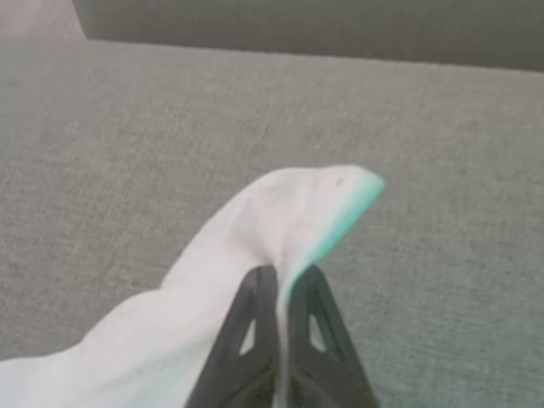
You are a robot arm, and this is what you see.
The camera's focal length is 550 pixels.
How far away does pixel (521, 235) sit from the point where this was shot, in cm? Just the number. 16.1
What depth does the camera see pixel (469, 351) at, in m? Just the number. 0.144
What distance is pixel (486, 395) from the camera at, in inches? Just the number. 5.4
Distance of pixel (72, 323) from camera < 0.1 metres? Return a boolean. false
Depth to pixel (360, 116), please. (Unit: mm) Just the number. 198
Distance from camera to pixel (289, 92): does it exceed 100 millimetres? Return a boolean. true
